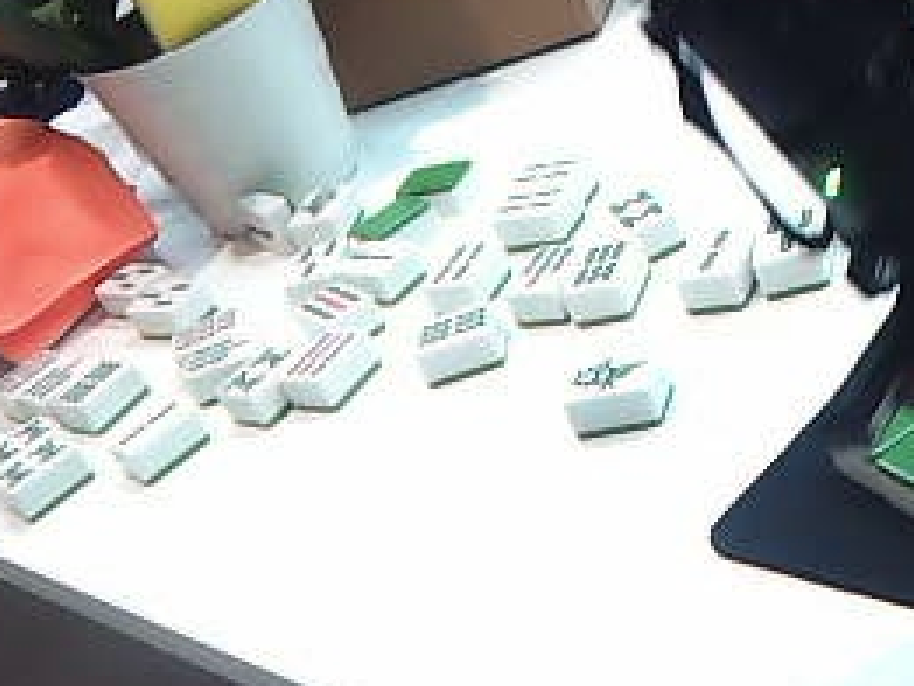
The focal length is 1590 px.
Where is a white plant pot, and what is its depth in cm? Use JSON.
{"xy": [236, 113], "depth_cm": 104.1}
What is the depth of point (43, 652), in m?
2.216
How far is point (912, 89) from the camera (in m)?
0.444
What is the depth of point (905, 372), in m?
0.457
